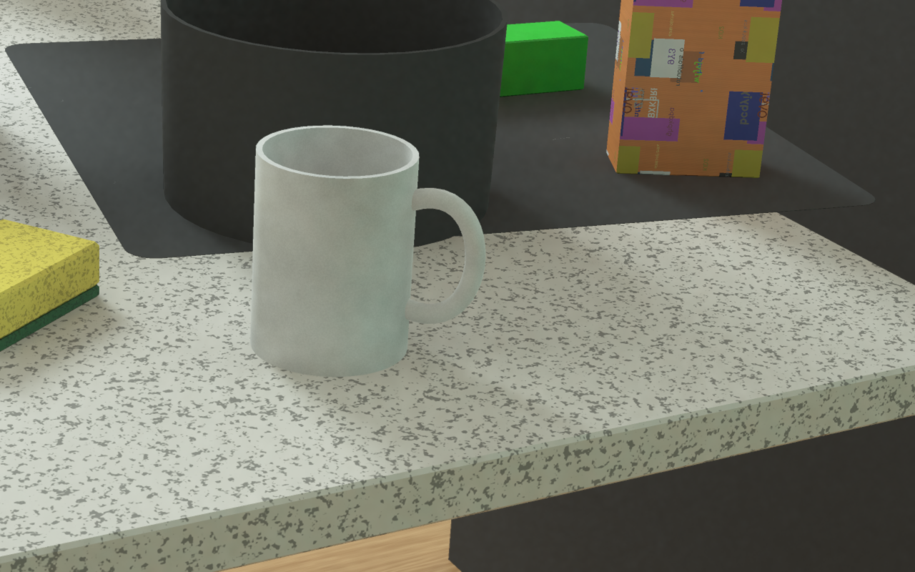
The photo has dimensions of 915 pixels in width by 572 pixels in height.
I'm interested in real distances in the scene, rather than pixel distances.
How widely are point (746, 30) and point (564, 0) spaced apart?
0.760 m

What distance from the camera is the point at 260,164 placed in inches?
38.64

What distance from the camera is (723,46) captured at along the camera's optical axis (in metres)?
1.279

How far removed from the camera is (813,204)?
127.5cm

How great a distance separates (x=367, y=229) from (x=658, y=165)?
1.233 feet

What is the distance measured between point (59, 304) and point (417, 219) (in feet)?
0.718

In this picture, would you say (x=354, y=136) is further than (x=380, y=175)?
Yes

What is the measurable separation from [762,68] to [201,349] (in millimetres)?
447

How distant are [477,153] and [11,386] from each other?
33.0 centimetres

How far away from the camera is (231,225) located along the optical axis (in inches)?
45.50

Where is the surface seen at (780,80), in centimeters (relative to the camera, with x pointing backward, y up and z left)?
(-175.4, 17.4, -27.4)

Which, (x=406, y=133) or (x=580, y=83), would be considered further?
(x=580, y=83)

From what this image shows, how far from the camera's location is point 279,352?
1001mm

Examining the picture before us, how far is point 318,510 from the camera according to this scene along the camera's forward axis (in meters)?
0.893

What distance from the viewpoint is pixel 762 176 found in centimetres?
132.0

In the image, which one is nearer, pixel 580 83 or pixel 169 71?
pixel 169 71

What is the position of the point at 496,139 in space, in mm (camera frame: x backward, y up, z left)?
(-1353, 96, -26)

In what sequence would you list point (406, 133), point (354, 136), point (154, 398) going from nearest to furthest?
point (154, 398) < point (354, 136) < point (406, 133)

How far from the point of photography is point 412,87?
44.17 inches

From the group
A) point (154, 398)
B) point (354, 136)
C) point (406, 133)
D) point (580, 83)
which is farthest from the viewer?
point (580, 83)

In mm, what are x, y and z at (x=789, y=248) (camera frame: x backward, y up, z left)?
(-1203, 22, -193)

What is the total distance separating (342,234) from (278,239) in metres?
0.033

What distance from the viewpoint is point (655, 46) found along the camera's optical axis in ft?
4.183
